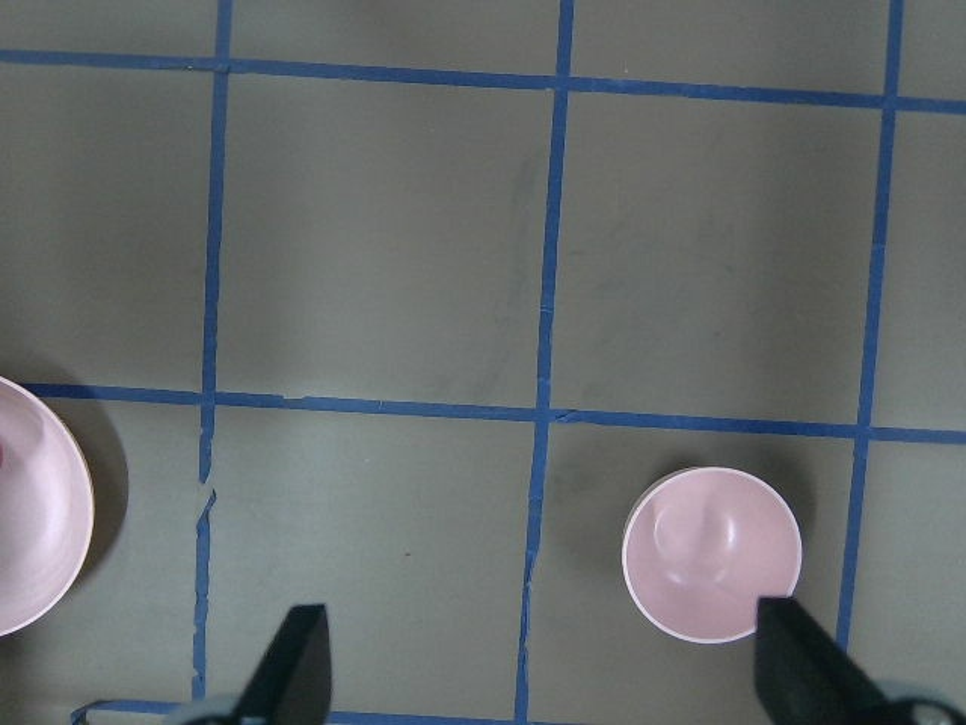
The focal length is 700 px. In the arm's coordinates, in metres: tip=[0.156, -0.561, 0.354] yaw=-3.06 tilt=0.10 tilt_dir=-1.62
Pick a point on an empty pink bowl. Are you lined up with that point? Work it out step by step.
Empty pink bowl: pixel (710, 553)
Spot straight below the gripper: (501, 442)
Error right in the image ≈ 0.152 m
Error up in the image ≈ -0.086 m
Image right, in the arm's axes = (cos(yaw), sin(yaw)) = (cos(-3.06), sin(-3.06)) = (-0.997, -0.082)
Image up, in the arm's axes = (-sin(yaw), cos(yaw)) = (0.082, -0.997)
Move = error right × image right + error up × image up = 0.152 × (-0.997, -0.082) + (-0.086) × (0.082, -0.997) = (-0.159, 0.073) m
Goal = tip + move = (0.156, -0.561) + (-0.159, 0.073) = (-0.003, -0.488) m
Length of the move = √((-0.159)² + 0.073²) = 0.175 m
Lined up (within 0.02 m)? 0.175 ≥ 0.02, so no
